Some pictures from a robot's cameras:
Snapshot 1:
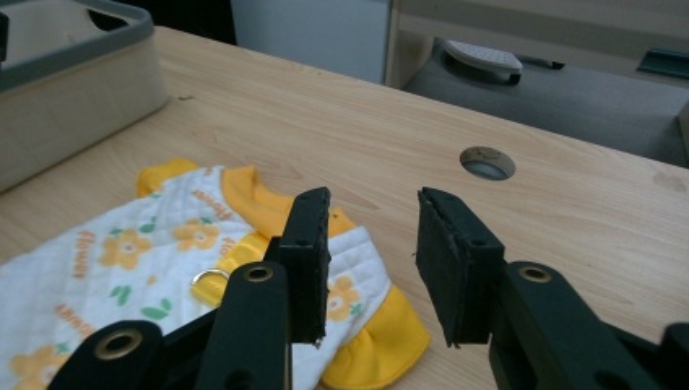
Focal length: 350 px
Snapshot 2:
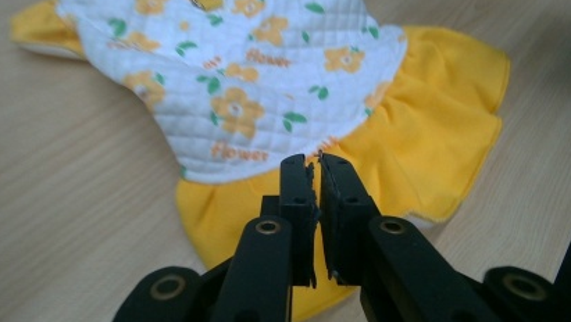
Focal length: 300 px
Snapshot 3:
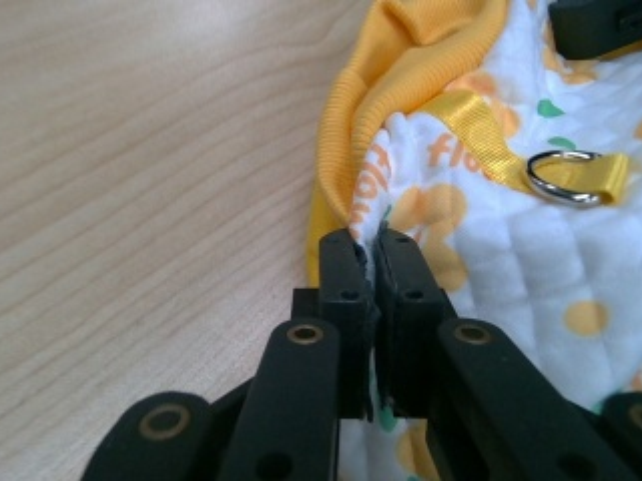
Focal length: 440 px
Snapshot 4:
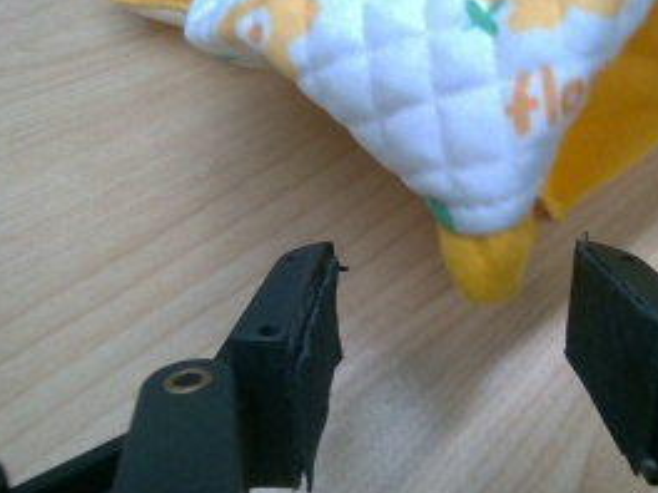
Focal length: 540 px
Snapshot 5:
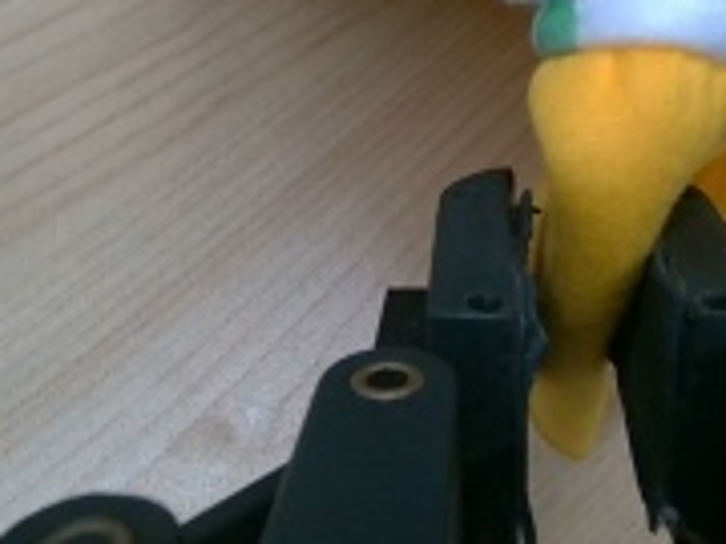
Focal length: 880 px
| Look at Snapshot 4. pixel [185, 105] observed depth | 19.3 cm |
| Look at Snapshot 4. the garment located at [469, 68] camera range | 9.7 cm |
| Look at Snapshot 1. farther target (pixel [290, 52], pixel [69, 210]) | pixel [290, 52] |
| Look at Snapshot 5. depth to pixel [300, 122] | 16.8 cm |
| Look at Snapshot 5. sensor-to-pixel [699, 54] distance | 7.2 cm |
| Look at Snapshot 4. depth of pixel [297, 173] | 17.5 cm |
